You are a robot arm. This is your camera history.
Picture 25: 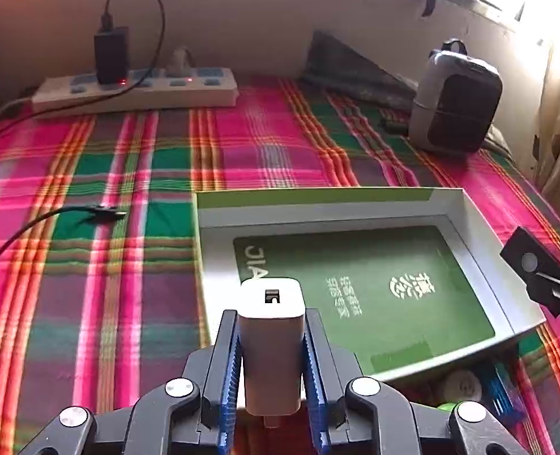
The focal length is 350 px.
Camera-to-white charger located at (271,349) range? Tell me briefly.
Roughly 9.8 centimetres from the viewpoint.
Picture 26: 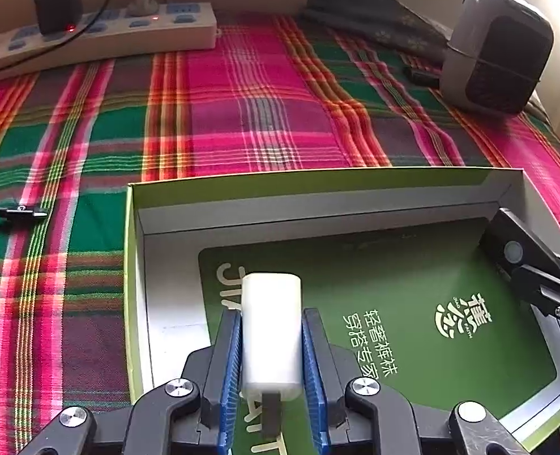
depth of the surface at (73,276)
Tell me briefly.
Looks like 14.1 centimetres.
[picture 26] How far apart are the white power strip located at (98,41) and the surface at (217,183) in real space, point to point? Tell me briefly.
Around 22.2 centimetres.
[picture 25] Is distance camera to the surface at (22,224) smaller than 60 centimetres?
Yes
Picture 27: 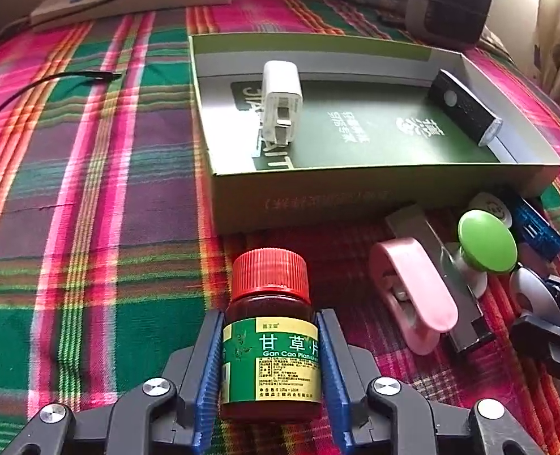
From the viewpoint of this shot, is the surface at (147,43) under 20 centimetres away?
No
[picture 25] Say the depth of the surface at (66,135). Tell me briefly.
Looks like 32.1 centimetres.
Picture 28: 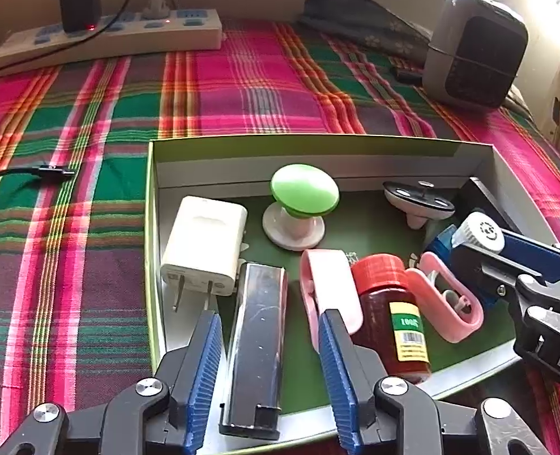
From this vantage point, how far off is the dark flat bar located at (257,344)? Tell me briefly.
Close to 13.4 centimetres.
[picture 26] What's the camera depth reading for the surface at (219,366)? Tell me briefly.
Around 8.4 centimetres.
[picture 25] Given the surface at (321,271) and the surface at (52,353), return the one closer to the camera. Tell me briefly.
The surface at (52,353) is in front.
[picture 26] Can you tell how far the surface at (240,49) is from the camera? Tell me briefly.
About 30.0 centimetres from the camera.
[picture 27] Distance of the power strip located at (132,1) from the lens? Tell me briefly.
32.6 centimetres, roughly.
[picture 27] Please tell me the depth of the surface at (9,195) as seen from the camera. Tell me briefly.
It's about 15.3 centimetres away.
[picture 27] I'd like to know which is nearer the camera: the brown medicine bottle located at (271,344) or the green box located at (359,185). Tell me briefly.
Looks like the brown medicine bottle.
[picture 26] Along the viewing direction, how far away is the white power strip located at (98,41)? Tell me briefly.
24.7 centimetres or so.
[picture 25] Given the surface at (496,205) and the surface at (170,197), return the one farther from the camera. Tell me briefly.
Farther: the surface at (496,205)
